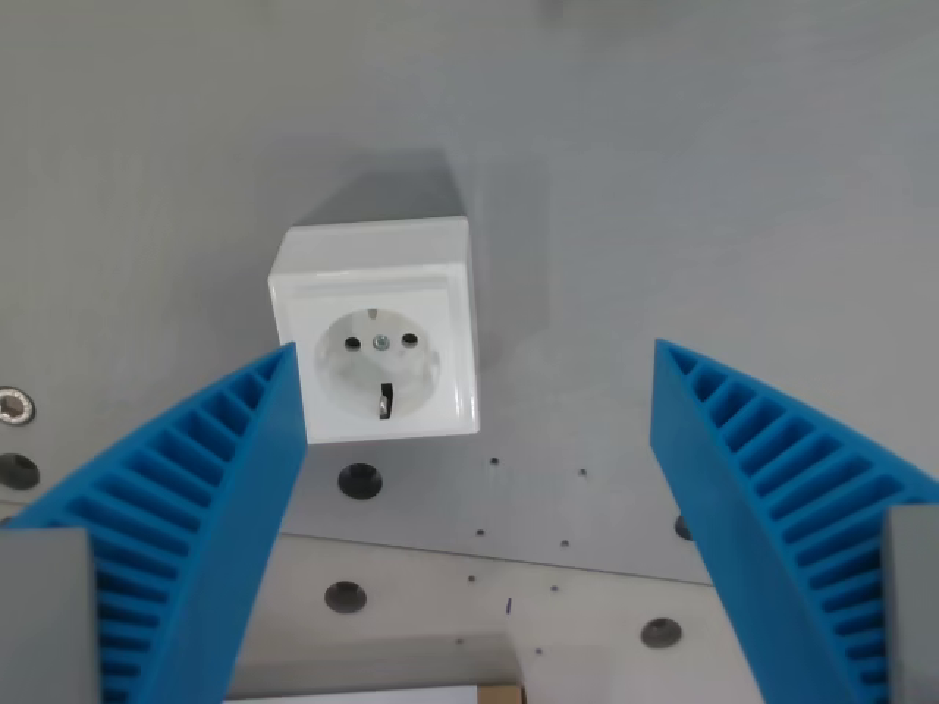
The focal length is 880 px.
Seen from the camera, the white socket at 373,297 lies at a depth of 27.1 cm.
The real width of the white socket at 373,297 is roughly 6.1 cm.
